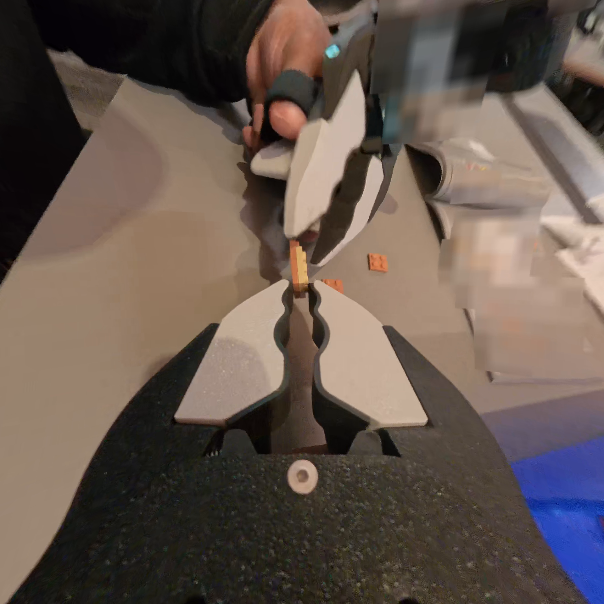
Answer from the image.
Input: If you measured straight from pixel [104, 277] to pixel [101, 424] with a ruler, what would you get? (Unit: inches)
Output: About 3.4in
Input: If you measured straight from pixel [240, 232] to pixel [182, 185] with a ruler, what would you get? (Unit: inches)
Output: About 2.5in
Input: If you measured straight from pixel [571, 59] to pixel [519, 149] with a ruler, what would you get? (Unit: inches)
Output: About 84.0in
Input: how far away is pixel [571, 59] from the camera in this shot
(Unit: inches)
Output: About 60.8in
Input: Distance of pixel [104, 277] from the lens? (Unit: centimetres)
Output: About 15.8cm
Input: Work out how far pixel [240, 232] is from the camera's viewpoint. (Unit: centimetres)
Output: About 19.9cm
